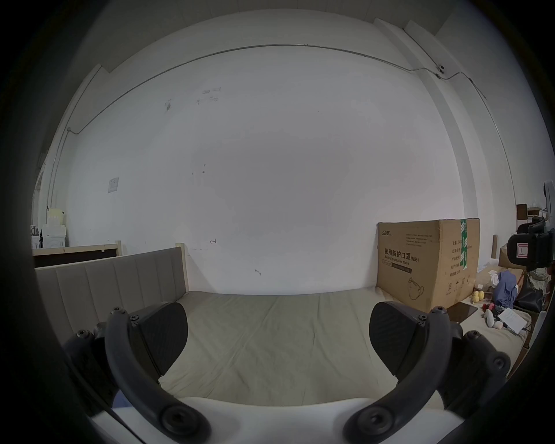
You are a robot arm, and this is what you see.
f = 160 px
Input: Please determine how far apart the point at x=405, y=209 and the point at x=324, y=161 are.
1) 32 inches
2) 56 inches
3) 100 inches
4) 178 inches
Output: 1) 32 inches
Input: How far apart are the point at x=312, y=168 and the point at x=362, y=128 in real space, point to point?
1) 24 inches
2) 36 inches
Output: 1) 24 inches
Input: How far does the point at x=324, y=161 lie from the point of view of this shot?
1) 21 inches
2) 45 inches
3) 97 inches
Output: 2) 45 inches
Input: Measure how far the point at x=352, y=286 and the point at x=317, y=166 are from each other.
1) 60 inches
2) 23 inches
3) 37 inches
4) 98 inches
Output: 3) 37 inches
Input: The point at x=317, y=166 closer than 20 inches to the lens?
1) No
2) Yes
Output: 1) No
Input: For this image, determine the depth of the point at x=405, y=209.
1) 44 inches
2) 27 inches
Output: 1) 44 inches
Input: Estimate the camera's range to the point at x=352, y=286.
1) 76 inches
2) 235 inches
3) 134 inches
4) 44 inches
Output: 4) 44 inches
